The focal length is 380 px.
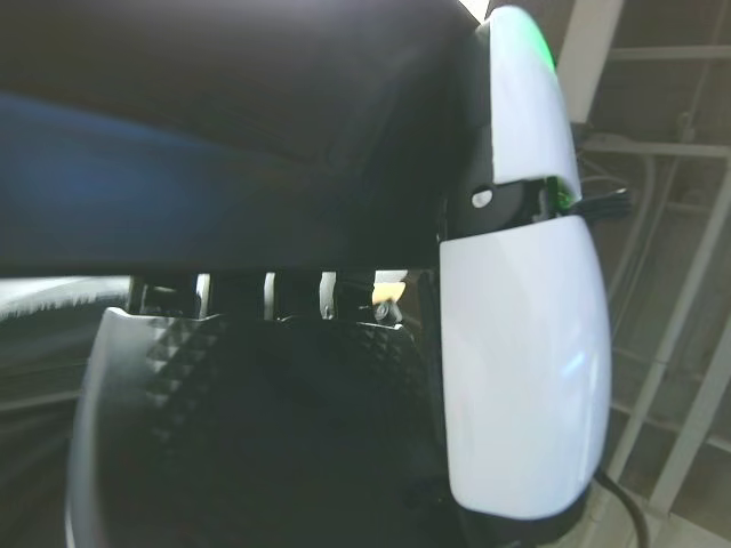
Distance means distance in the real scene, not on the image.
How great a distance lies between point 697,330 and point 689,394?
360mm

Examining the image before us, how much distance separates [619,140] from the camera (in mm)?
1903

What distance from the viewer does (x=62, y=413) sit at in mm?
539

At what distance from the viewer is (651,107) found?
1805mm

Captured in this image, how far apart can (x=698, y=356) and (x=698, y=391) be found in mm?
185

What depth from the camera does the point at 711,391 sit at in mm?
1904

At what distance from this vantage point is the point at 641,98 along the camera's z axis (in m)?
1.816

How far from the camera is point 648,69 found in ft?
5.793

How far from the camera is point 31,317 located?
1.891 ft

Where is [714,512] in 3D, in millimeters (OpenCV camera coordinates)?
(1892, 1186, 2043)

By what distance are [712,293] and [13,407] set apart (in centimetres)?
254.5

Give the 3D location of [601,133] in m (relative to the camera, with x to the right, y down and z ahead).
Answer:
(1.160, -0.872, 1.938)

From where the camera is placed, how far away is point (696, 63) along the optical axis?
1655 mm

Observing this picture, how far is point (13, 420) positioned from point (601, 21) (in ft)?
7.627

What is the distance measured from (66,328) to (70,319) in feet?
0.060

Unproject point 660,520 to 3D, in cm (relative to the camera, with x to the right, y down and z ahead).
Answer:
(164.8, 127.5, 213.8)

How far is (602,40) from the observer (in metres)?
1.626
